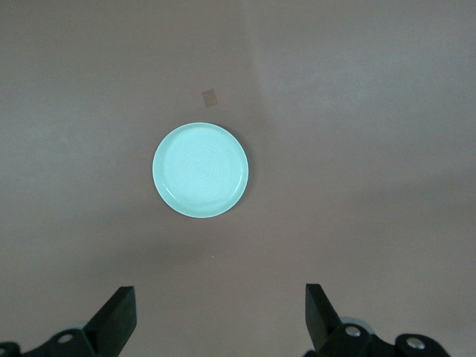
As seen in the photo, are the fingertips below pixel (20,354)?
no
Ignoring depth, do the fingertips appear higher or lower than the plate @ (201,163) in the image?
lower
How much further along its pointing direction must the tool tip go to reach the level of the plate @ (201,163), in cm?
41.0
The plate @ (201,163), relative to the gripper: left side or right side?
left
